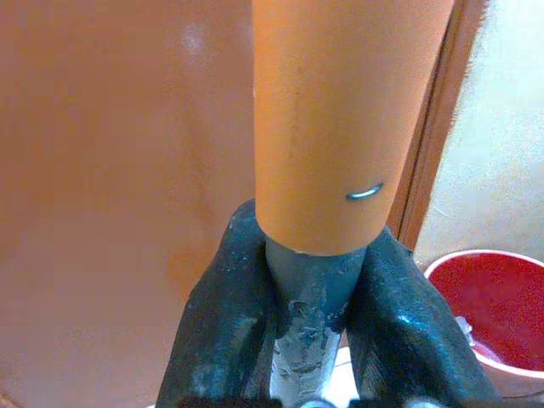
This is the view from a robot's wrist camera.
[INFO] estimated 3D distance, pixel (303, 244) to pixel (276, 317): 2.2 cm
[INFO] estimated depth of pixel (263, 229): 6.6 cm
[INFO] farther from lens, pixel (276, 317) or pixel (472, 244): pixel (472, 244)
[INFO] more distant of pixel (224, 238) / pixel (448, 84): pixel (448, 84)
